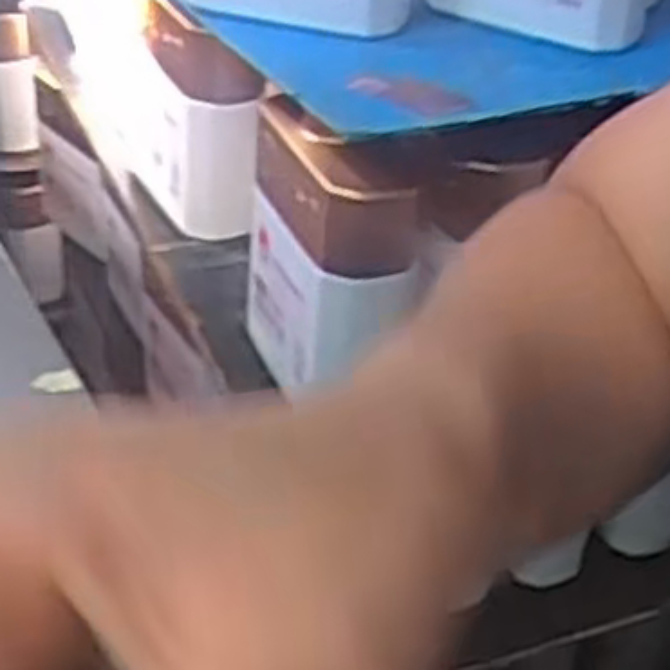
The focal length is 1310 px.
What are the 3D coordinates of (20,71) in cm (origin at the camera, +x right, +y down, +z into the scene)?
(-27.6, -23.3, 117.5)

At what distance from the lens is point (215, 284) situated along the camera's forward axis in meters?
0.757

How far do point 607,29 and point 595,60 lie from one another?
0.050ft

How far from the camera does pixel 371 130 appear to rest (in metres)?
0.538

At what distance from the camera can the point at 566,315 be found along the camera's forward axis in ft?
1.019

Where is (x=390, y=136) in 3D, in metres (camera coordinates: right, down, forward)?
(0.023, -0.082, 0.541)

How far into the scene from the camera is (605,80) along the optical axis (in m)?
0.585

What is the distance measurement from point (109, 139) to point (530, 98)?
0.409 metres

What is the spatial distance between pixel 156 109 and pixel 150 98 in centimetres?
1.1

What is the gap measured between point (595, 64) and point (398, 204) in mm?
118

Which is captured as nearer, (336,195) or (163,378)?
(336,195)

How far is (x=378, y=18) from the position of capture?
61.5cm

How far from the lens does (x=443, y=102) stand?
0.559 metres

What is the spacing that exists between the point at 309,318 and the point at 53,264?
0.768 meters

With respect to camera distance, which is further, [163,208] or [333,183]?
[163,208]

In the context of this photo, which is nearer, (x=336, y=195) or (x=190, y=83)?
(x=336, y=195)

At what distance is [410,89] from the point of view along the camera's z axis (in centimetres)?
57.2

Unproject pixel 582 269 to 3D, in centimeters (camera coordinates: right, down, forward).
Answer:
(6.1, -1.6, 32.0)

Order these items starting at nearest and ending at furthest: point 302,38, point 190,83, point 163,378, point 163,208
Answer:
1. point 302,38
2. point 190,83
3. point 163,208
4. point 163,378

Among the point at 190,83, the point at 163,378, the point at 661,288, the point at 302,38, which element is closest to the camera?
the point at 661,288

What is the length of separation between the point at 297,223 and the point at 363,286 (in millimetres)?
43

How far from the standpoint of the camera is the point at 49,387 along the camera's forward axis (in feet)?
1.488

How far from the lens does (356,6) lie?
1.999 ft
